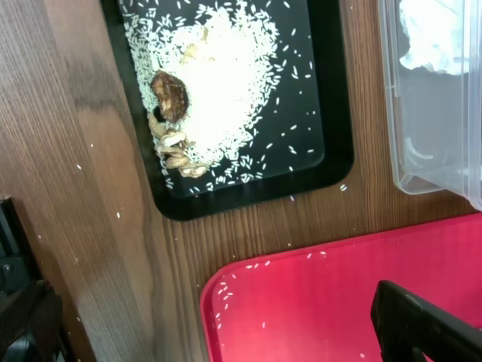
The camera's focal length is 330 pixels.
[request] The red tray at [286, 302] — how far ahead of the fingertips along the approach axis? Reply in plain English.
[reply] Along where the gripper points, the separation between its tips and the red tray at [286, 302] is 209mm.
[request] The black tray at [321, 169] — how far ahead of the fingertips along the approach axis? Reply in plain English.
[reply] Along where the gripper points, the separation between its tips and the black tray at [321, 169] is 240mm.
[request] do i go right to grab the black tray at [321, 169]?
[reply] Yes
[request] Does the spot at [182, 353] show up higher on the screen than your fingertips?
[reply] No.
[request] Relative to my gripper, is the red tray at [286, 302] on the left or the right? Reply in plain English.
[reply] With respect to the fingers, the red tray at [286, 302] is located on the right.
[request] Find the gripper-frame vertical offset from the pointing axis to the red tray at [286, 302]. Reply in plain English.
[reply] The up/down move of the end effector in its own frame that lines it up with the red tray at [286, 302] is 221mm down.
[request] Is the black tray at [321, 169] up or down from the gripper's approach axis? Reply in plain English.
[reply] To aim directly at the black tray at [321, 169], the end effector must shift, in its own frame, down.
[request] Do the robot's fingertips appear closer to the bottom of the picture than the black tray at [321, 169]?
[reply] Yes.
